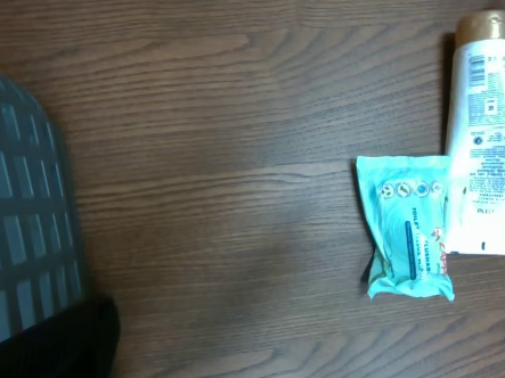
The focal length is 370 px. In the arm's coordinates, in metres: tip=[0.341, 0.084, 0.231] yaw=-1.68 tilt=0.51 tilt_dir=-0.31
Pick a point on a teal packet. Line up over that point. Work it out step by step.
Teal packet: at (402, 181)
Where the gripper would land: (276, 232)
Error right in the picture ≈ 0.109 m
Error up in the picture ≈ 0.046 m
Picture right, in the arm's axes = (cos(yaw), sin(yaw)) = (cos(-1.68), sin(-1.68)) = (-0.109, -0.994)
Picture up, in the arm's axes = (-sin(yaw), cos(yaw)) = (0.994, -0.109)
Move = error right × picture right + error up × picture up = 0.109 × (-0.109, -0.994) + 0.046 × (0.994, -0.109) = (0.034, -0.113) m
New position = tip + move = (0.341, 0.084) + (0.034, -0.113) = (0.375, -0.029) m
Distance to move = √(0.034² + (-0.113)²) = 0.118 m
Lined up to begin with (within 0.02 m)? 0.118 ≥ 0.02, so no
